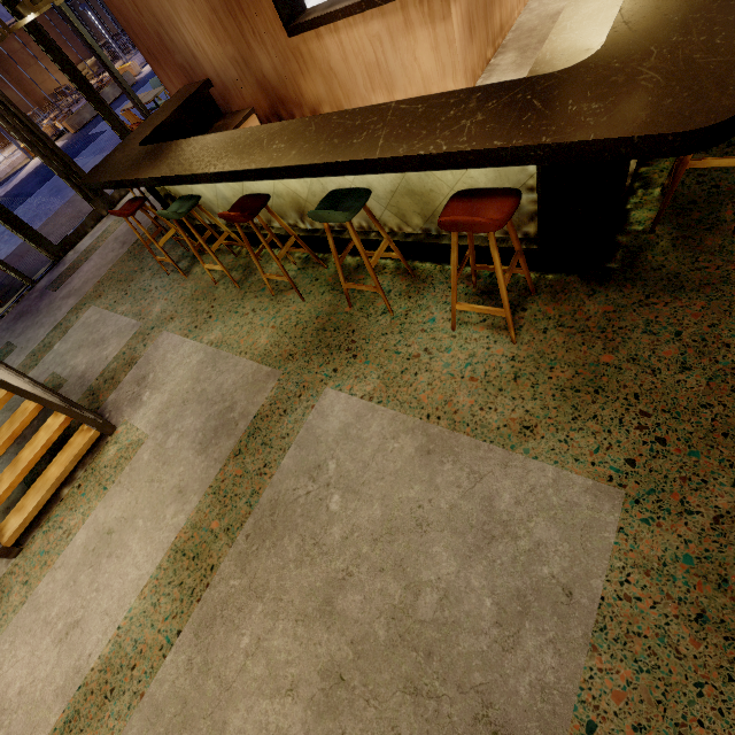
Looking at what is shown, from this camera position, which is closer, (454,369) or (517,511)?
(517,511)

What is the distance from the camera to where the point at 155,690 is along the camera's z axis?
2.18 m

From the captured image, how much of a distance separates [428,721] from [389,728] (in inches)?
7.5

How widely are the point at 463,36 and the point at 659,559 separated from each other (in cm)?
518

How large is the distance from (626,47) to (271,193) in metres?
2.89

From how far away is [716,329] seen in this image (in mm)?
2090

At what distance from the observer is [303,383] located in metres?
3.03

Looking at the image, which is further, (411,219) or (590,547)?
(411,219)

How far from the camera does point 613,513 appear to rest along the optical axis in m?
1.82

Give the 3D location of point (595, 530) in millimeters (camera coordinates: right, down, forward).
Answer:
(1123, 801, 1811)

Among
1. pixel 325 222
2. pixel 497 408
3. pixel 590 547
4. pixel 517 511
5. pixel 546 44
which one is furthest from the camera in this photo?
pixel 546 44

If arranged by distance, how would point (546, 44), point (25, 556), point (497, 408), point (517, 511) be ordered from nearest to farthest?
point (517, 511) < point (497, 408) < point (546, 44) < point (25, 556)

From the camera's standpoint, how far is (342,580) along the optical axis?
6.94 feet

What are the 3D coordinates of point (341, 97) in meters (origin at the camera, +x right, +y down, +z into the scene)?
(-0.36, -3.81, 5.18)

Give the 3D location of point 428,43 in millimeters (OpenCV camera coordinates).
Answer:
(691, -3648, 4133)

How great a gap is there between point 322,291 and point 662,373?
269cm

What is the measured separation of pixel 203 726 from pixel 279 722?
1.55ft

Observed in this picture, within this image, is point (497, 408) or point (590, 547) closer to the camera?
point (590, 547)

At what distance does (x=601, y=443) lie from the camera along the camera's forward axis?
2.00m

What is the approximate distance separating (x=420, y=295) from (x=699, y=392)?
1.87 m

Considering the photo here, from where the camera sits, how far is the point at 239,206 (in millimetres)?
3123

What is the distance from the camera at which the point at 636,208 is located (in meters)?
2.72

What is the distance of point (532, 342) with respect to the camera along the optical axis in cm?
246
